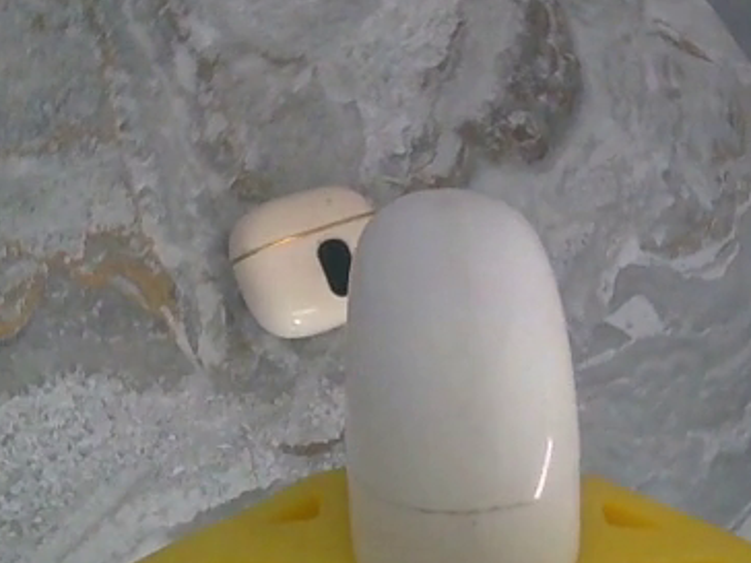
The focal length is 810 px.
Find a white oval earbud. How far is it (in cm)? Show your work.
Pixel: (465, 475)
Opposite edges: (347, 439), (578, 439)
Apparent size = 578 − 347 = 231 px
True size ≈ 1.8 cm
Distance from the camera = focal length × true size / apparent size = 810 × 1.8 / 231 = 6.3 cm
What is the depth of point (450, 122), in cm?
34.3
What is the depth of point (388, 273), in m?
0.068
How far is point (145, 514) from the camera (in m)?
0.226
